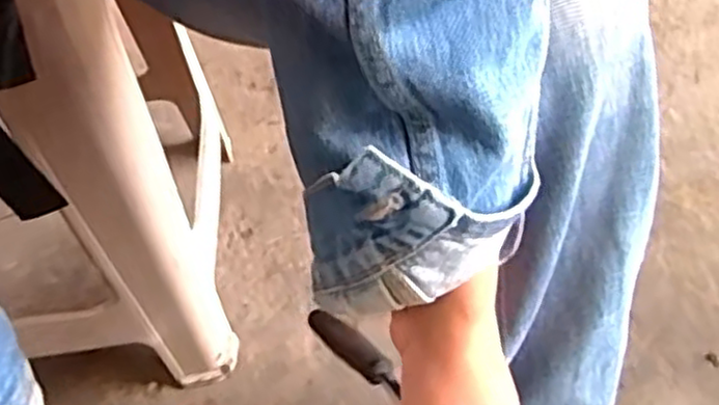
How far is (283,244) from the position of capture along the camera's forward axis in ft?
2.870

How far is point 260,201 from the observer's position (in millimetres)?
924

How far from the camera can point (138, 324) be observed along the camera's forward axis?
693mm

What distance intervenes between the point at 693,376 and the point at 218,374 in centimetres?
47.0

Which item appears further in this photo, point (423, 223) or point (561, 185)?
point (561, 185)

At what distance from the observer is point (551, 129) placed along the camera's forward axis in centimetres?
37.0

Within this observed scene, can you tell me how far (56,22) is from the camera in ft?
1.687

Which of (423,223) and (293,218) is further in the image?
(293,218)

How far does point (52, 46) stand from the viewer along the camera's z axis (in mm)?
514

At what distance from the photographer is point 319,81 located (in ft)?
1.042

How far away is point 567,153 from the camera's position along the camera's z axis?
375 millimetres

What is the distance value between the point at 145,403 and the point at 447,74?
57.0 centimetres

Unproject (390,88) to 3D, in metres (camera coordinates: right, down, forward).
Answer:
(0.013, -0.045, 0.294)

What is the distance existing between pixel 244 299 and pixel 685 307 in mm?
476

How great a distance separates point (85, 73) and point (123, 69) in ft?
0.153

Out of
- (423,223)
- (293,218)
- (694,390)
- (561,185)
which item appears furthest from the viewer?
(293,218)

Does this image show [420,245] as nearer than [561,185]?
Yes

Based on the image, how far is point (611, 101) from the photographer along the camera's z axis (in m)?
0.374

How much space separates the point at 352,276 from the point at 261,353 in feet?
1.551

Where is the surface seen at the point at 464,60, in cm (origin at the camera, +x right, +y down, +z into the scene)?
(4.1, -5.6, 28.8)

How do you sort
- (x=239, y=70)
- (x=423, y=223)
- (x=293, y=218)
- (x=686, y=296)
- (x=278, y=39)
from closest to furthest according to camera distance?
(x=423, y=223) → (x=278, y=39) → (x=686, y=296) → (x=293, y=218) → (x=239, y=70)

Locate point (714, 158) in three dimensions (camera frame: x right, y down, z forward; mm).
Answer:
(461, -58, 937)

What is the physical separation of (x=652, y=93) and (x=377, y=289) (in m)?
0.182
